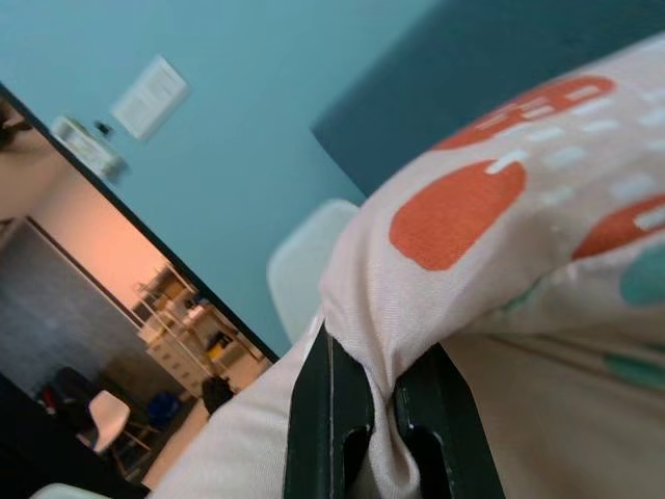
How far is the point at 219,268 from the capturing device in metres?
0.99

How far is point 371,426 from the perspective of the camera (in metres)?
0.07

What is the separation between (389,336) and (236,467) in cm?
5.7

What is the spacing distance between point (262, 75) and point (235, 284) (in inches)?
18.61

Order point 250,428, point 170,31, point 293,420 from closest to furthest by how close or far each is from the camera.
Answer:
point 293,420 < point 250,428 < point 170,31

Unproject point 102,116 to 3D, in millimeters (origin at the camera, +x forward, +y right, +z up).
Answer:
(1010, -557, 305)

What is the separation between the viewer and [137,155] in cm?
98.1

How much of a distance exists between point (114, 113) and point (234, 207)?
0.38 meters

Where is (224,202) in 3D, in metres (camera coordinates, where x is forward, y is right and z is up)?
(0.955, -0.246, 0.095)

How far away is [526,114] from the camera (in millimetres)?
137

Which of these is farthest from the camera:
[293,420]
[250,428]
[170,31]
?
[170,31]

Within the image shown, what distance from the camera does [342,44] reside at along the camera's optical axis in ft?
2.94

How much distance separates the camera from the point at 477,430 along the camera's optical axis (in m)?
0.07

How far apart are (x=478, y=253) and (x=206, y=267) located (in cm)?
97.7

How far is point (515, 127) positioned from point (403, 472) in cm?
9.8

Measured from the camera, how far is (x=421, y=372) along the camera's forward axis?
0.07 m

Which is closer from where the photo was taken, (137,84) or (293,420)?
(293,420)

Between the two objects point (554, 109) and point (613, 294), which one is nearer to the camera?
point (613, 294)

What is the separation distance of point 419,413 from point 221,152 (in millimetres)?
936

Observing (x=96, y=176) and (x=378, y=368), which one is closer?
(x=378, y=368)

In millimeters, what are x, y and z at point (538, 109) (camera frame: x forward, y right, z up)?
(138, 67, 44)

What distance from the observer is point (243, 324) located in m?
1.03

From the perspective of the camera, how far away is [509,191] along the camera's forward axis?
80 millimetres
